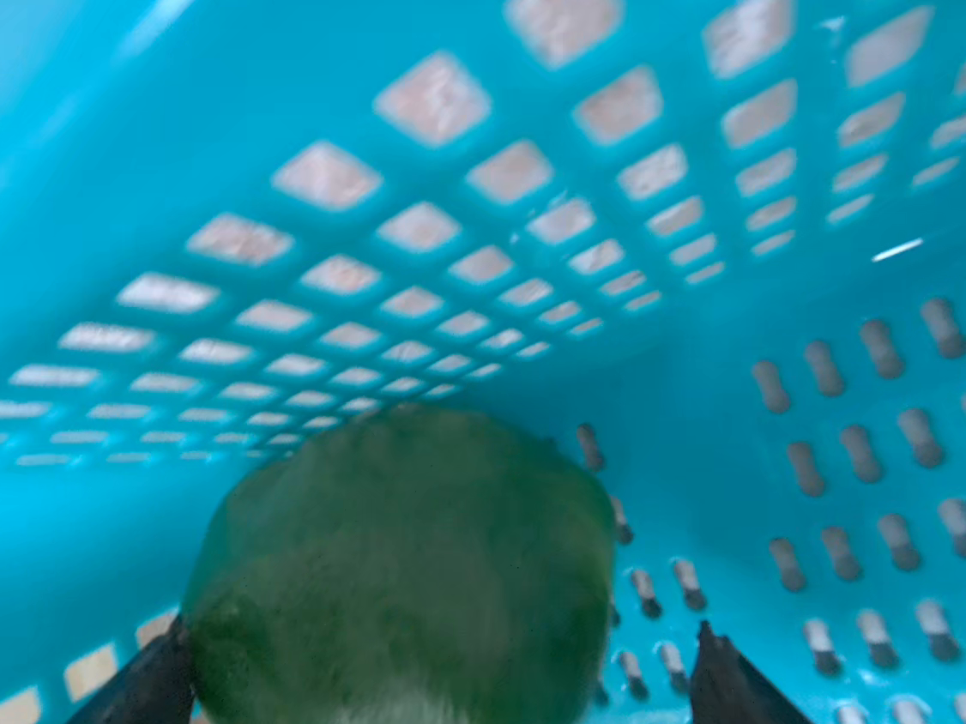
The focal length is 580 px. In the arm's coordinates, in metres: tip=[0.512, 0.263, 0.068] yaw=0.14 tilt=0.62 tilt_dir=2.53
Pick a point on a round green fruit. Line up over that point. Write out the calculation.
Round green fruit: at (400, 606)
Spot straight below the gripper: (450, 649)
Offset right in the picture ≈ -0.004 m
Offset up in the picture ≈ 0.010 m
Picture right, in the arm's axes = (cos(yaw), sin(yaw)) = (cos(0.14), sin(0.14)) = (0.990, 0.140)
Picture up, in the arm's axes = (-sin(yaw), cos(yaw)) = (-0.140, 0.990)
Move = offset right × picture right + offset up × picture up = -0.004 × (0.990, 0.140) + 0.010 × (-0.140, 0.990) = (-0.005, 0.009) m
Target = tip + move = (0.512, 0.263) + (-0.005, 0.009) = (0.507, 0.272) m
Length of the move = √((-0.005)² + 0.009²) = 0.010 m
Lined up before the move (within 0.02 m)? 0.010 < 0.02, so yes
